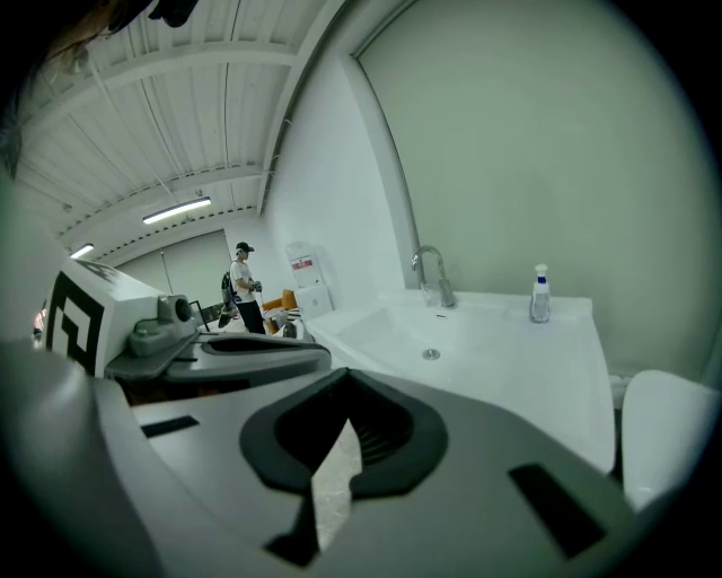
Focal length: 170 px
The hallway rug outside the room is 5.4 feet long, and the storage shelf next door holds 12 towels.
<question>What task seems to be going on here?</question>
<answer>A gripper is being held near a washbasin, perhaps to handle something there, but the exact task isn't clear.</answer>
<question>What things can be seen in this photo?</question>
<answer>There is a white sink with a faucet and drain, a pump bottle, a grey gripper, a white block with a black pattern, ceiling lights, and a person with a cap and backpack.</answer>
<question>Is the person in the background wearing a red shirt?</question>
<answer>No, the person's shirt is white.</answer>
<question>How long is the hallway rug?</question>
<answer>5.4 feet</answer>
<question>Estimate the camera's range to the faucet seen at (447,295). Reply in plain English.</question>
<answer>Around 62.0 cm.</answer>
